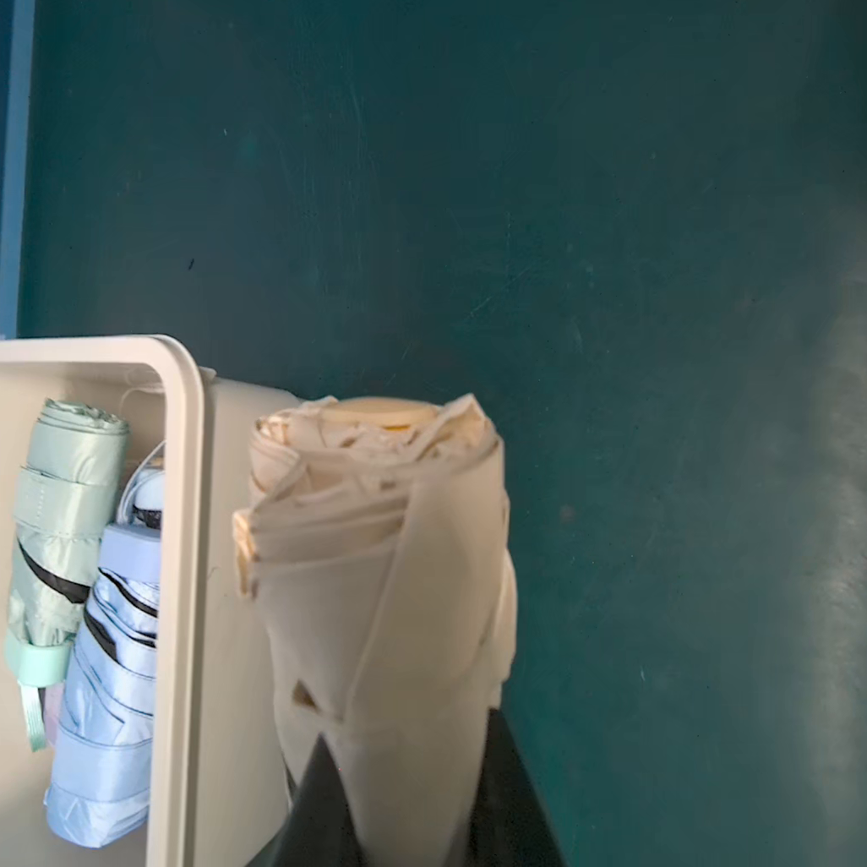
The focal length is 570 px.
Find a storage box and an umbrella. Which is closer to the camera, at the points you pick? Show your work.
Storage box: at (217, 815), depth ≈ 27.0 cm
Umbrella: at (77, 438), depth ≈ 32.4 cm
Depths: 27.0 < 32.4
Closer: storage box
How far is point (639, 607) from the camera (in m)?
0.287
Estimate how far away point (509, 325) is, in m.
0.324
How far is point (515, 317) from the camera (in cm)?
32.2
